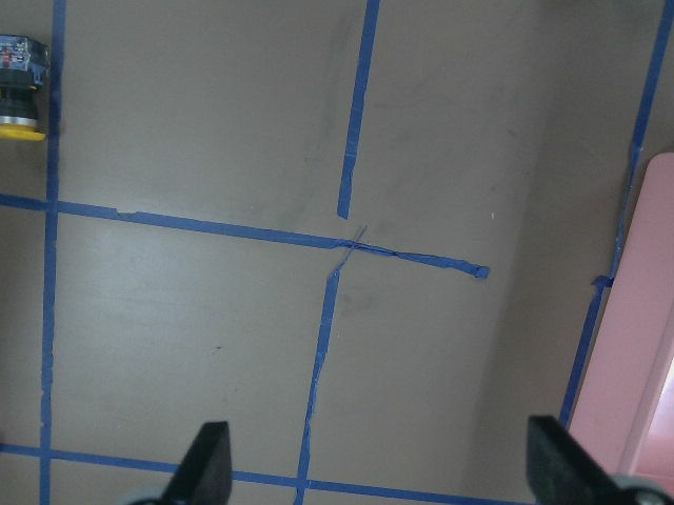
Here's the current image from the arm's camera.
[request] How far from the camera would you say point (436,481) is in millimeters? Spell it out.
[reply] Four hundred seventy-three millimetres
[request] How far away from the viewer does point (466,121) sit in millimeters? Spell it out.
[reply] Four hundred three millimetres
[request] Depth estimate for point (641,85), please. Use millimeters. Spell it out.
[reply] Three hundred ninety-nine millimetres
